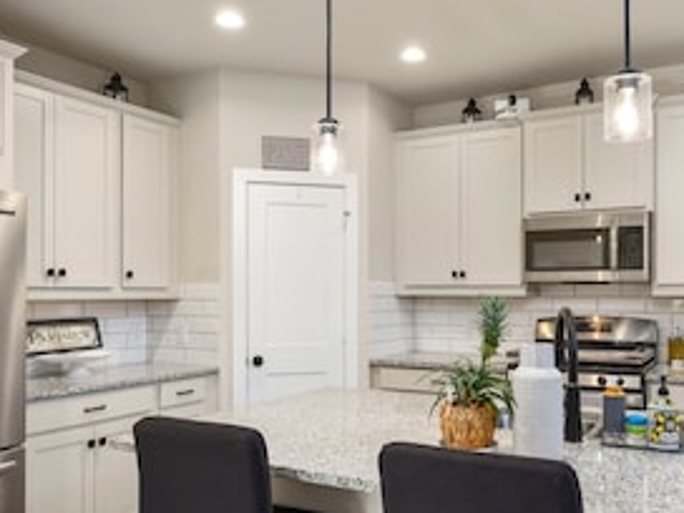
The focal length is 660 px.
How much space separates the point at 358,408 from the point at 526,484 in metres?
1.26

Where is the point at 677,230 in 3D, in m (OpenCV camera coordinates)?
(1.90, -0.14, 3.53)

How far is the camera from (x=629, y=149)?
145 inches

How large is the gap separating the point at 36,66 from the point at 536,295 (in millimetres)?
3238

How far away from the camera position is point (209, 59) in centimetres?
402

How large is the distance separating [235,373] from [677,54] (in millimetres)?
3183

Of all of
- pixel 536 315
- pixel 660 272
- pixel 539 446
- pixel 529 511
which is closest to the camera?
pixel 529 511

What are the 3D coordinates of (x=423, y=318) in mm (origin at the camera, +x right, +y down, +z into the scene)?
(615, 454, 4712)

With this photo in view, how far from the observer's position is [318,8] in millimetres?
3278

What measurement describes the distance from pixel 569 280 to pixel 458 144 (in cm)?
116

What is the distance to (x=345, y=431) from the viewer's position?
1.95 metres

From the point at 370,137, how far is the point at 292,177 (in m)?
0.60

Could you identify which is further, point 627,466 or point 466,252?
point 466,252

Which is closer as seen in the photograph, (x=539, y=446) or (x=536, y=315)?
(x=539, y=446)

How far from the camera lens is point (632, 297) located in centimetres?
388

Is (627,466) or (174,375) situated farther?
(174,375)

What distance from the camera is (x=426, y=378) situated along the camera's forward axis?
152 inches

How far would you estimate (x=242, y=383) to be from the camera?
4004 mm

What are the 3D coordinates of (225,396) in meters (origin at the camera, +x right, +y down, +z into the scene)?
(-0.67, 0.85, 4.04)

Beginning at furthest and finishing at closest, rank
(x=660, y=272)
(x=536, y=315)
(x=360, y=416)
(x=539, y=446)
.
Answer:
(x=536, y=315)
(x=660, y=272)
(x=360, y=416)
(x=539, y=446)

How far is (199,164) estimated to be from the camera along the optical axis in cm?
422

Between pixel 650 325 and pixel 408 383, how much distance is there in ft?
4.94

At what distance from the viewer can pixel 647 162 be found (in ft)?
11.9
